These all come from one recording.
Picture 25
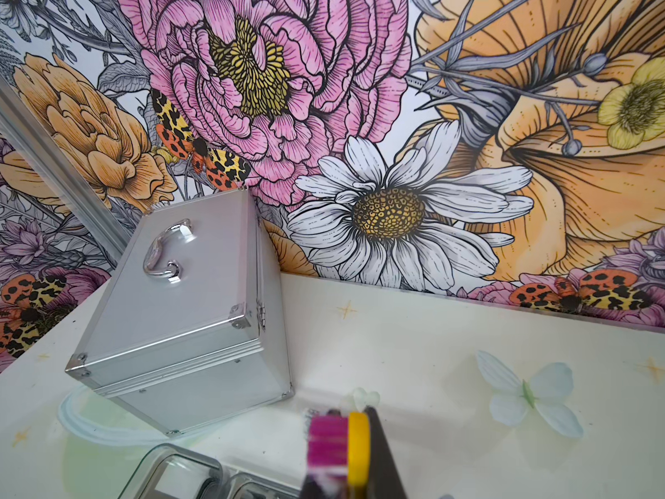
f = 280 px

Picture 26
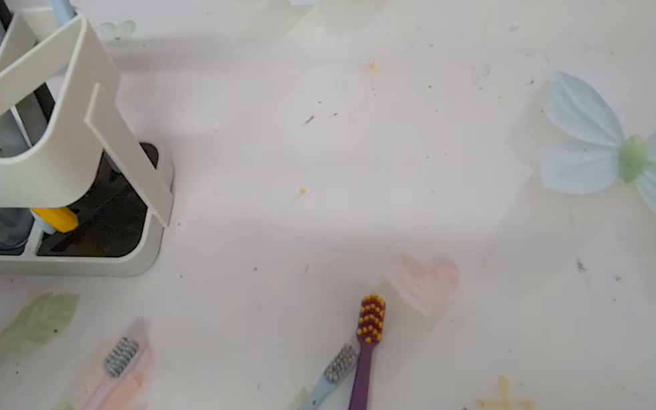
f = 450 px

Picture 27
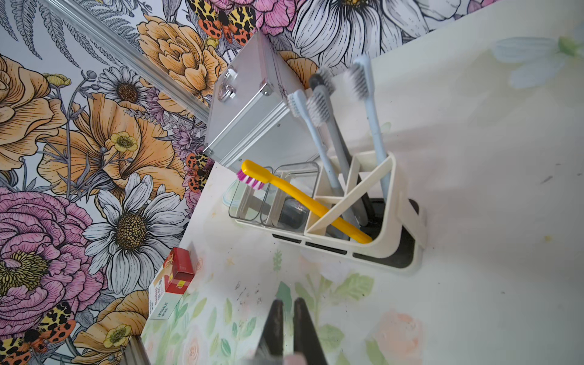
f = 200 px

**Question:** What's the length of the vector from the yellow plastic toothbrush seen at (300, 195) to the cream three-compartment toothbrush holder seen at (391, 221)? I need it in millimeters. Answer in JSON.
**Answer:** {"result_mm": 75}

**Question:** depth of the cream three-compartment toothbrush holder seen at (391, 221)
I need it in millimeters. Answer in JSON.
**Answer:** {"result_mm": 159}

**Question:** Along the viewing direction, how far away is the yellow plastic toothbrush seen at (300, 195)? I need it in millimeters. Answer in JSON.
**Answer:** {"result_mm": 182}

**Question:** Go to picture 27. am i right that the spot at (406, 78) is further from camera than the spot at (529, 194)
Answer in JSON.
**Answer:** {"result": true}

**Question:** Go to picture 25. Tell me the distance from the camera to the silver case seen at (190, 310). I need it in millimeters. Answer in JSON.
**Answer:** {"result_mm": 272}

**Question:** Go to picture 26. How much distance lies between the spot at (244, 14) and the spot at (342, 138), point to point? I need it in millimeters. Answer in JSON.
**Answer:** {"result_mm": 137}

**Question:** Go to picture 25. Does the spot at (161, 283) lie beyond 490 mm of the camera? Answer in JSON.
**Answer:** {"result": false}

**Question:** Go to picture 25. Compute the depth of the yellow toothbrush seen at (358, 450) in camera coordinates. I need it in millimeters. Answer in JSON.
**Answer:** {"result_mm": 69}

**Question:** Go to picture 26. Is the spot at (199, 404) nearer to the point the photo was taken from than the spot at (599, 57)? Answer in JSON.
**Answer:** {"result": true}

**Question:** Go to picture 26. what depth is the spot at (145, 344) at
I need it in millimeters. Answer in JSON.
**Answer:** {"result_mm": 240}

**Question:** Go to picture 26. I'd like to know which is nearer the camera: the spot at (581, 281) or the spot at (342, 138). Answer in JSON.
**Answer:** {"result": "spot at (581, 281)"}

